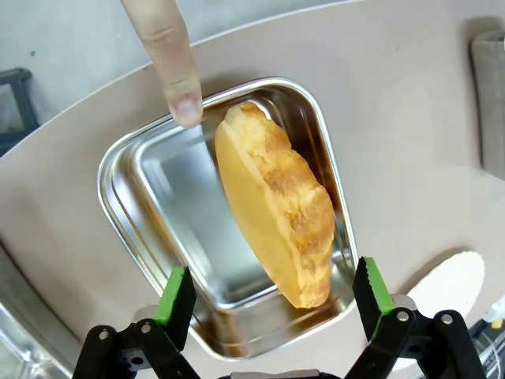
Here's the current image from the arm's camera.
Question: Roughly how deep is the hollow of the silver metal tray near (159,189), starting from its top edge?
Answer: Roughly 5.1 centimeters.

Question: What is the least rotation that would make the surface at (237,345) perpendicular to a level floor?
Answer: Roughly 13°.

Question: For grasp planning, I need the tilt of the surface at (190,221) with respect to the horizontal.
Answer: Roughly 2°.

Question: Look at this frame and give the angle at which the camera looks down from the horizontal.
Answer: Roughly 67°.

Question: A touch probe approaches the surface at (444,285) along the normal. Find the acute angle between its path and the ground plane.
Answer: Roughly 87°.

